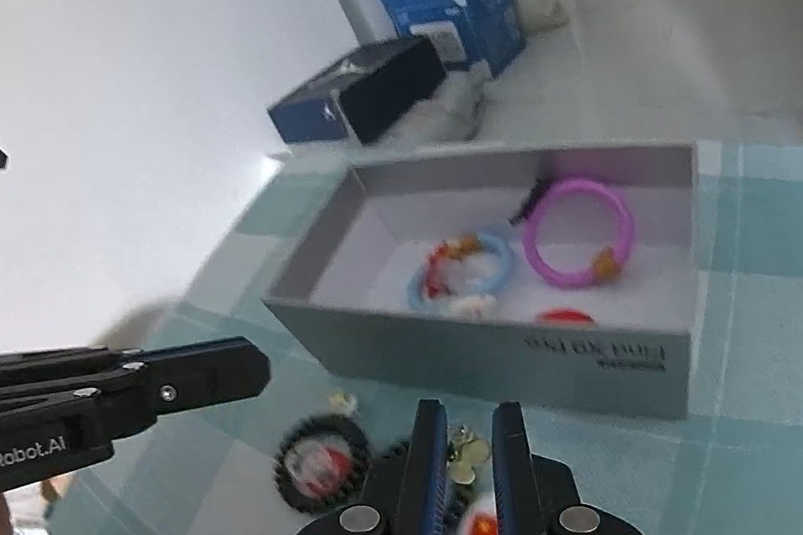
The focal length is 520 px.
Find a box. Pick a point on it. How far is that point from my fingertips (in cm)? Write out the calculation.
Where the fingertips would meet: at (475, 425), depth ≈ 12.9 cm
Box: at (593, 376), depth ≈ 17.7 cm
Ahead = object depth - fingertip depth = 17.7 - 12.9 = 4.8 cm
Right of the fingertips ≈ 4.2 cm
Down from the fingertips ≈ -0.4 cm
Distance = √(ahead² + right² + down²) = √(4.8² + 4.2² + (-0.4)²) = 6.4 cm
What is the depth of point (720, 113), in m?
0.984
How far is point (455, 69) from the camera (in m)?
1.369
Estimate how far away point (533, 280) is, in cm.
25.6
